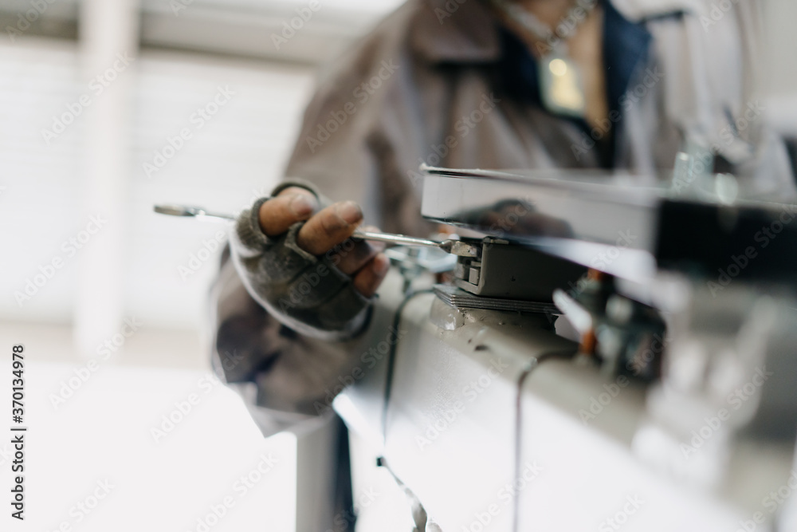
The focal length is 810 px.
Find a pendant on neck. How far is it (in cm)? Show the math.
Pixel: (561, 84)
Opposite edges: (551, 52), (572, 116)
Apparent span = √((572 − 551)² + (116 − 52)²) = 67 px
True span ≈ 6.1 cm
Depth = focal length × true span ÷ apparent span = 810 × 6.1 ÷ 67 = 73.7 cm
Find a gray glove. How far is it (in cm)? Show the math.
Pixel: (296, 279)
Opposite edges: (237, 222), (355, 335)
Apparent span = √((355 − 237)² + (335 − 222)²) = 163 px
True span ≈ 9.5 cm
Depth = focal length × true span ÷ apparent span = 810 × 9.5 ÷ 163 = 47.2 cm
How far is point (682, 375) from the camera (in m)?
0.291
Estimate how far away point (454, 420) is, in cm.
39.1
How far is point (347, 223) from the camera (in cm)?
43.6
